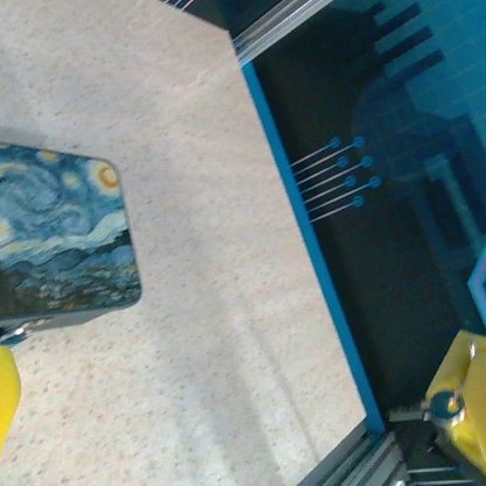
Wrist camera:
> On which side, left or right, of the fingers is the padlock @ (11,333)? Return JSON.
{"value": "left"}
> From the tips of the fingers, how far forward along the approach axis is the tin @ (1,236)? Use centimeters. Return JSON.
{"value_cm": 18.7}
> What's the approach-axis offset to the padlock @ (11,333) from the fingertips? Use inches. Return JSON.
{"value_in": 6.7}
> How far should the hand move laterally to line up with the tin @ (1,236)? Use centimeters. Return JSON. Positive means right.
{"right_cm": -15.9}
